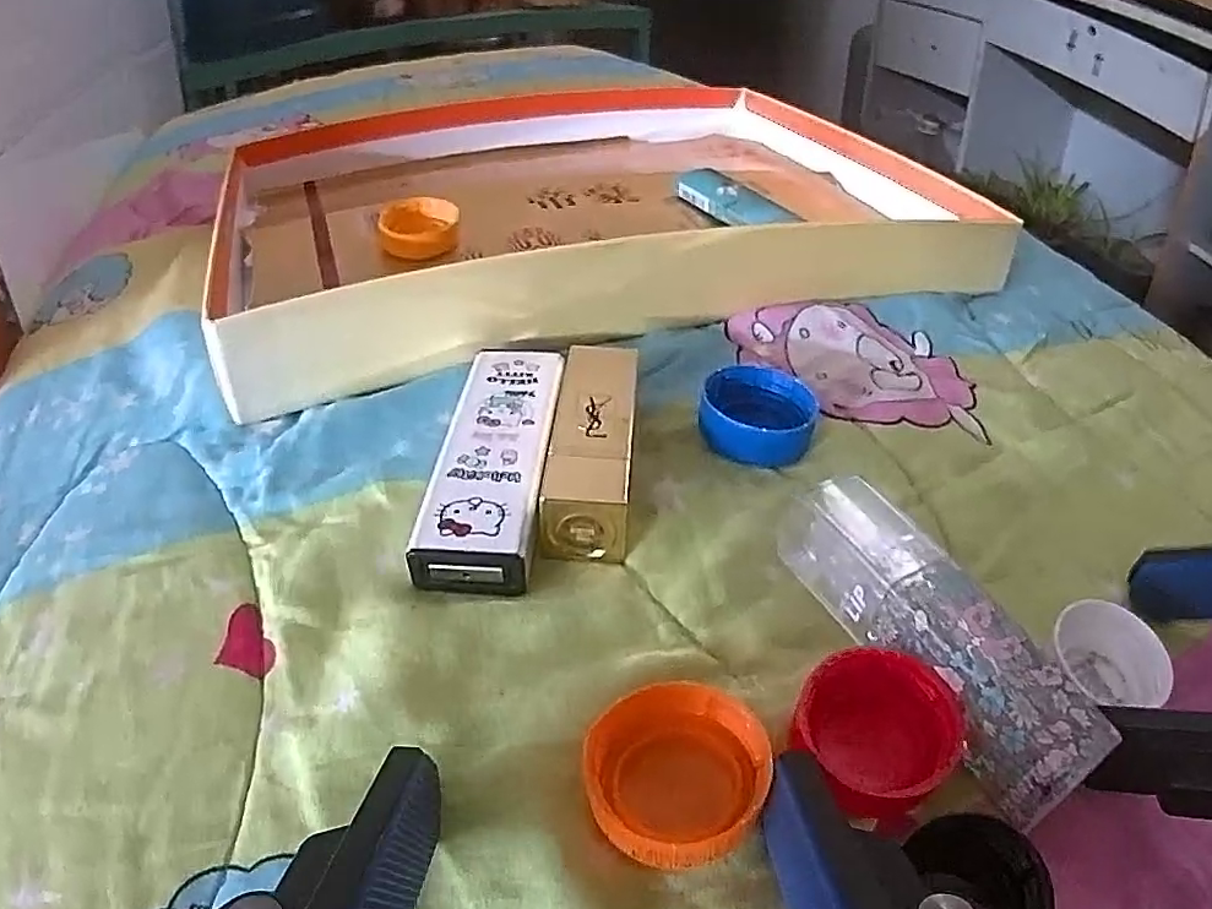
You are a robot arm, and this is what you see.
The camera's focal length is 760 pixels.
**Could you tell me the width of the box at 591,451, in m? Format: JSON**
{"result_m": 0.019}

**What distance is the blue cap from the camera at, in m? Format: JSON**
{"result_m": 0.195}

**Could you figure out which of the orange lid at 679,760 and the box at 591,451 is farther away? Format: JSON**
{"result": "box"}

